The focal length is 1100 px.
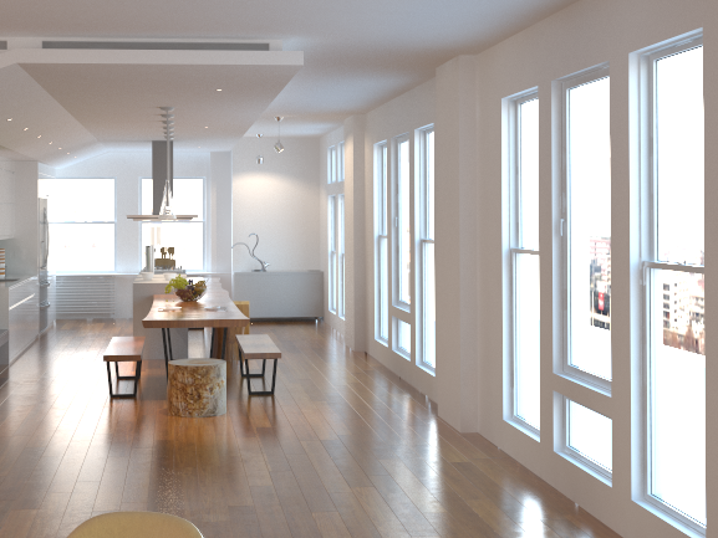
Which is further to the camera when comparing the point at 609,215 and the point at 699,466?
the point at 609,215

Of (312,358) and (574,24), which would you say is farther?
(312,358)

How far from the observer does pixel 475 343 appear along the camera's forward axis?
316 inches

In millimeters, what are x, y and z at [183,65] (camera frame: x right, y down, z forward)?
(-1114, -1297, 6900)

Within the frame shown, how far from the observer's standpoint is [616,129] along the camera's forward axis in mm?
5477

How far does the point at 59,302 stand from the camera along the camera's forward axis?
1644 cm

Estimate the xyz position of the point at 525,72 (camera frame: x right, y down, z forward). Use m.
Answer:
(1.02, -1.21, 6.83)

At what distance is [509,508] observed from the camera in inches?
237

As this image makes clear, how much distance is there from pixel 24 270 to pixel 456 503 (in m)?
9.18

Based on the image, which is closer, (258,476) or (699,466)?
(699,466)

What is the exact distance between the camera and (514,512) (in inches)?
234

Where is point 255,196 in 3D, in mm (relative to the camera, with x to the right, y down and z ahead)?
(-1536, -1073, 16315)

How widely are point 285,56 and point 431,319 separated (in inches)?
139

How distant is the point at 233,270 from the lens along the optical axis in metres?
16.3

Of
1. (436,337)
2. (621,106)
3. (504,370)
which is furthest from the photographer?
(436,337)

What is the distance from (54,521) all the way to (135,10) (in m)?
2.77

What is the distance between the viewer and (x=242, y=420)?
8430 millimetres

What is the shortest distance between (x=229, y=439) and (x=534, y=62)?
130 inches

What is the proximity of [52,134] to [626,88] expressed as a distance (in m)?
7.51

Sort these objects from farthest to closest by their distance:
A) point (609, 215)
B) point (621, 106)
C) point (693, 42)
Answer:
point (609, 215) > point (621, 106) > point (693, 42)

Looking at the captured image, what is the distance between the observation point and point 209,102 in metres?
9.25

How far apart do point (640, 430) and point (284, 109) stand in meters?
7.26

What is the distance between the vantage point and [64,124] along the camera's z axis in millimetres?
10824
